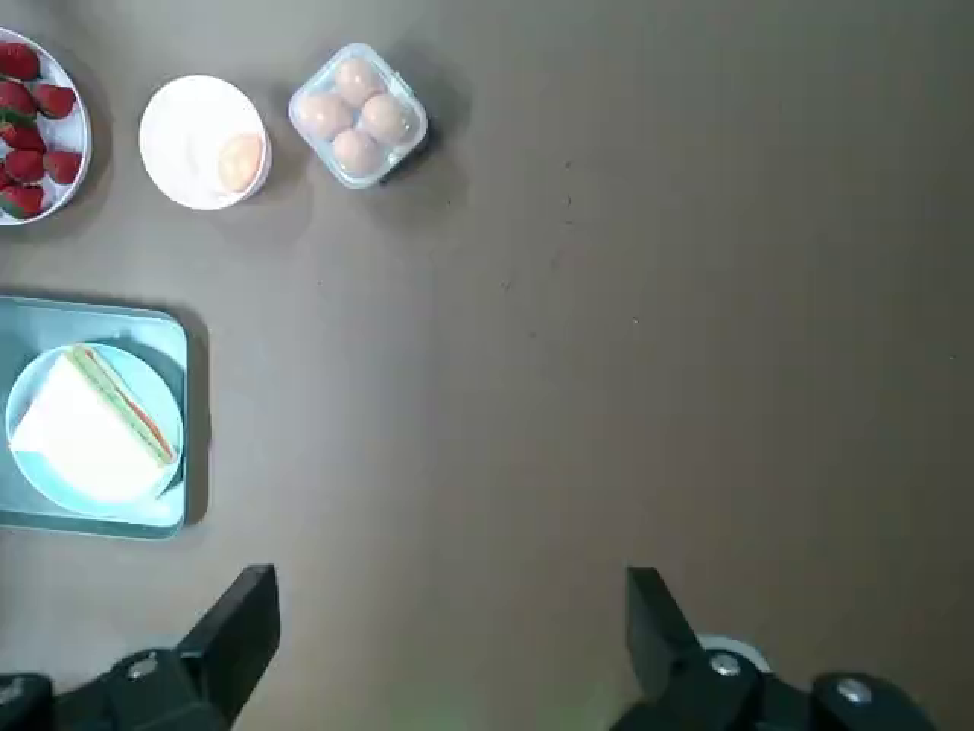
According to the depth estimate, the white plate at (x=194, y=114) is 0.563 meters from the camera.
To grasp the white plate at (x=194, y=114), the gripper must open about 0.119 meters.
